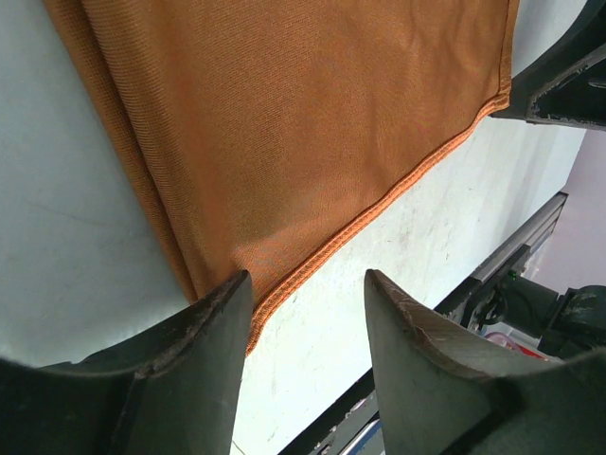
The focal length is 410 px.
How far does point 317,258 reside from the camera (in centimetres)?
17.6

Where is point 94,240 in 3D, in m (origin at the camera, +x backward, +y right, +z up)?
(-0.106, -0.054, -0.003)

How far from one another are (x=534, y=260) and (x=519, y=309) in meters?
0.247

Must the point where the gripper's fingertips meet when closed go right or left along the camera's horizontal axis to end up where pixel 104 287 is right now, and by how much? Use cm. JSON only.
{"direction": "left", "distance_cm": 5.5}

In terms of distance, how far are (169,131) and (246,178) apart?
0.034 meters

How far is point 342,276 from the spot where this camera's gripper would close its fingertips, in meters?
0.067

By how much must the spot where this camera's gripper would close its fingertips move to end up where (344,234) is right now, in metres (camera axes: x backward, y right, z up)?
(-0.036, 0.019, 0.015)

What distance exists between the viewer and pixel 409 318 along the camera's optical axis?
9.4 cm

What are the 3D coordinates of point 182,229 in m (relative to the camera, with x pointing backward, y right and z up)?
(-0.117, -0.035, -0.001)

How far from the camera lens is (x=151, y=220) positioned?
11.2 centimetres

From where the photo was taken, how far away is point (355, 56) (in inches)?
5.87

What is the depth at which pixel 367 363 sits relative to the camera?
0.290 m

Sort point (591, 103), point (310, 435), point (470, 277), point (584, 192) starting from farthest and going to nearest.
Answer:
point (584, 192)
point (470, 277)
point (310, 435)
point (591, 103)

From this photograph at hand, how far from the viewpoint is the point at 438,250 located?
1.024 ft

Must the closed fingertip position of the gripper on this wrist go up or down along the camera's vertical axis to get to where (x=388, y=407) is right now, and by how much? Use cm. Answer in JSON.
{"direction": "down", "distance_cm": 2.6}

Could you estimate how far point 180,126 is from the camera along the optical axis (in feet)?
0.342

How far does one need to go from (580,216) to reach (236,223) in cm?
76.2

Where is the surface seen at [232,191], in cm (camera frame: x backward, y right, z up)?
(-12.8, -2.2, 1.1)

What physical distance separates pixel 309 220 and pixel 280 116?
1.85 inches

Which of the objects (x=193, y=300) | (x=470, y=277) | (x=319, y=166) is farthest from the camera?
(x=470, y=277)

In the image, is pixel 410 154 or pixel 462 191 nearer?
pixel 410 154

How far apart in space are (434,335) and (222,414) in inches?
2.40

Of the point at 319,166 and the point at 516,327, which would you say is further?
the point at 516,327

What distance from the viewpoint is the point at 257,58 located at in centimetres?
11.7

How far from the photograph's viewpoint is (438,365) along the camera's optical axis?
6.3 centimetres

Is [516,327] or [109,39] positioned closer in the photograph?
[109,39]

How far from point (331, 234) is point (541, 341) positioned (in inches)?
15.76
